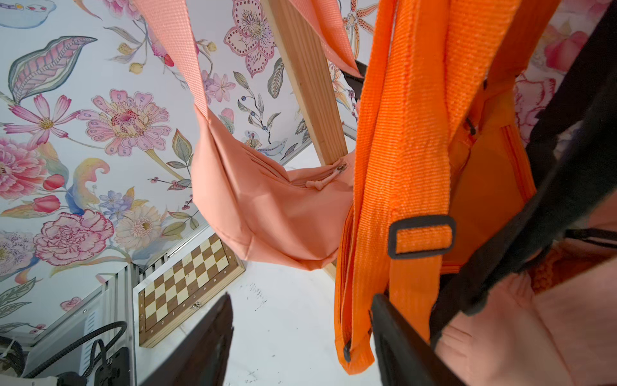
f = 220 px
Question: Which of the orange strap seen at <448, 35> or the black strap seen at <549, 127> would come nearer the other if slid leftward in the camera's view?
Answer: the black strap

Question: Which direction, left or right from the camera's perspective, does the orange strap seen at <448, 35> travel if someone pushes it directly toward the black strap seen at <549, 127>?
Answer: right

